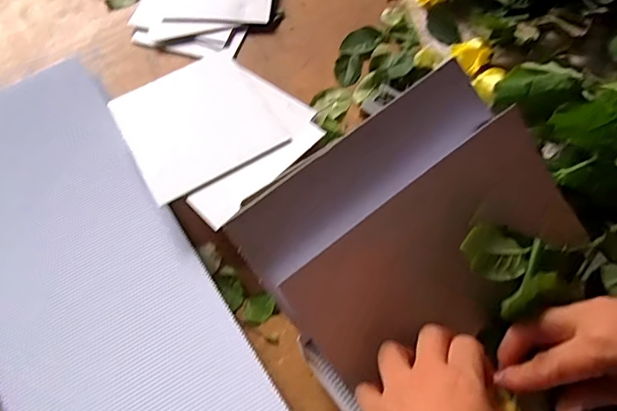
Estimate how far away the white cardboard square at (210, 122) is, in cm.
53.8
